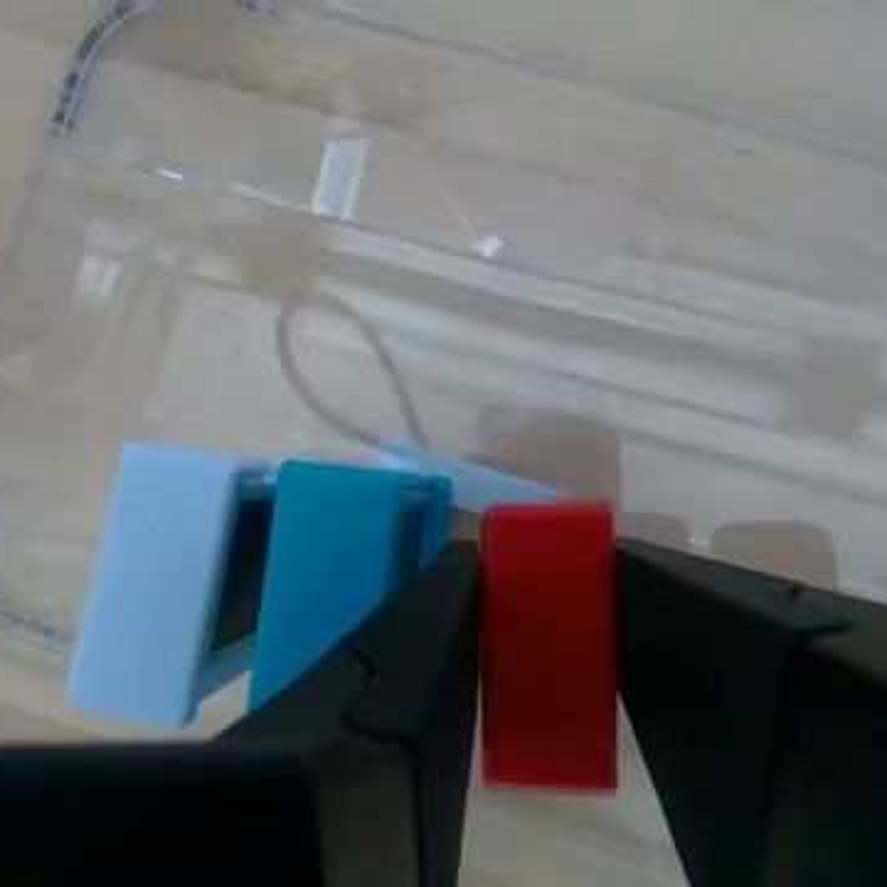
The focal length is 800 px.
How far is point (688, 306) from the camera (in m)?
0.162
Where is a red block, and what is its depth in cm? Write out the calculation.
Pixel: (548, 646)
Endpoints: (546, 503), (551, 789)
Apparent size = √((551 − 546)² + (789 − 503)²) = 286 px
True size ≈ 3.2 cm
Distance = focal length × true size / apparent size = 800 × 3.2 / 286 = 9.0 cm
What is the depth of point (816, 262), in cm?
16.0
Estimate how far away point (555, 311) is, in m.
0.164
